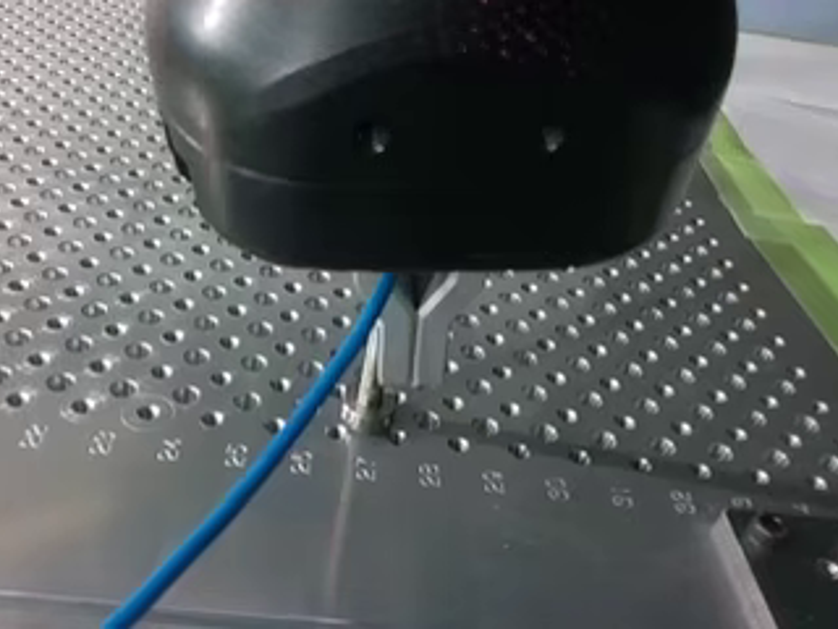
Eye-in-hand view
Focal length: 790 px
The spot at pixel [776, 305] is 0 mm above the table.
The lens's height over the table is 176 mm.
